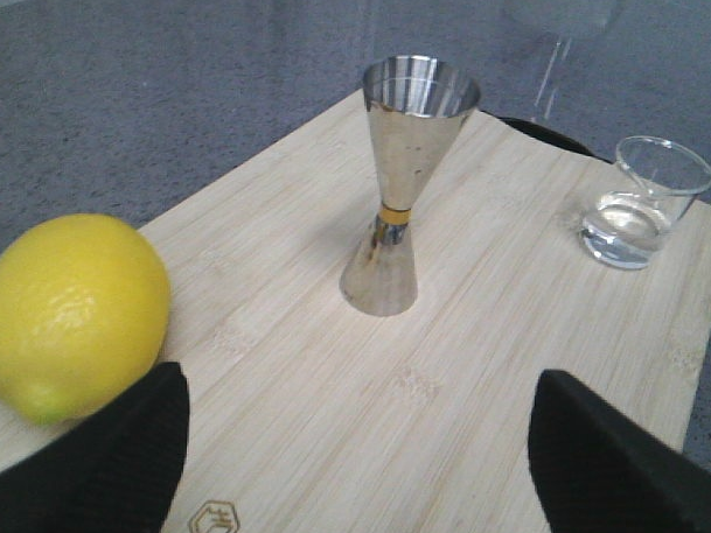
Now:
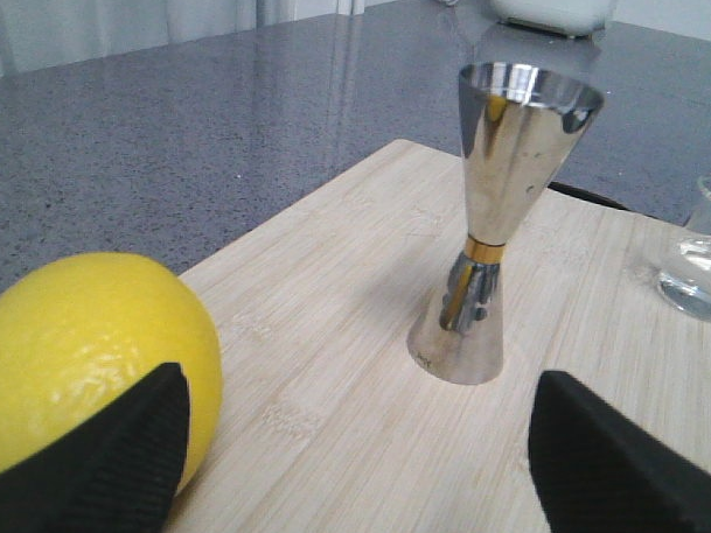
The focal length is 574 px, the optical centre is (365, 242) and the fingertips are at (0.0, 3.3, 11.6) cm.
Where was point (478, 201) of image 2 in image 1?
[383, 177]
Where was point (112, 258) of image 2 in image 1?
[85, 220]
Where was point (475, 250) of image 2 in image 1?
[385, 213]
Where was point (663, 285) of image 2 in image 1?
[583, 233]
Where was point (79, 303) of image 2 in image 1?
[55, 262]
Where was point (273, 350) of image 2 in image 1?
[229, 282]
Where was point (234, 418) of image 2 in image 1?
[189, 335]
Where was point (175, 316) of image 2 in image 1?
[128, 270]
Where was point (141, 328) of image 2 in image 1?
[97, 282]
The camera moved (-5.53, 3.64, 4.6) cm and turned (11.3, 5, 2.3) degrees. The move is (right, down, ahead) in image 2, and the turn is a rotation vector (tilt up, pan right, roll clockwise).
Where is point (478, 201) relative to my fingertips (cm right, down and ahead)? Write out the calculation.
Match in image 1: (383, 177)
Lens distortion: small
Without the rotation = (383, 177) rotated by (-11.3, -5, -2.3) degrees = (332, 291)
Disparity in x = 332 - 478 = -146 px
Pixels from centre = 332 - 365 = -33 px
Depth = (focal length × move right - pixels from centre × move ahead) / disparity = (574 × (-5.53) - (-33) × 4.6) / (-146) = (-3174.22 - (-151.8)) / (-146) = -3022.42 / (-146) = 20.7 cm
Right of the camera = (x - centre x) × depth / focal length = (478 - 365) × 20.7 / 574 = 4.1 cm
Down from the camera = (y - centre y) × depth / focal length = (201 - 242) × 20.7 / 574 = -1.5 cm
Offset = (right, down, depth) - fingertips = (4.1, -1.5, 20.7) - (0.0, 3.3, 11.6) = (4.1, -4.8, 9.1) cm
Between the fingers? no
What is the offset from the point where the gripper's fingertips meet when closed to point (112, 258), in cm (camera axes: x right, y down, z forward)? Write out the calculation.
Match in image 1: (85, 220)
Lens distortion: small
Without the rotation = (85, 220) rotated by (-11.3, -5, -2.3) degrees = (17, 349)
Disparity in x = 17 - 112 = -95 px
Pixels from centre = 17 - 365 = -348 px
Depth = (focal length × move right - pixels from centre × move ahead) / disparity = (574 × (-5.53) - (-348) × 4.6) / (-95) = (-3174.22 - (-1600.8)) / (-95) = -1573.42 / (-95) = 16.6 cm
Right of the camera = (x - centre x) × depth / focal length = (112 - 365) × 16.6 / 574 = -7.3 cm
Down from the camera = (y - centre y) × depth / focal length = (258 - 242) × 16.6 / 574 = 0.5 cm
Offset = (right, down, depth) - fingertips = (-7.3, 0.5, 16.6) - (0.0, 3.3, 11.6) = (-7.3, -2.8, 5.0) cm
Between the fingers? no
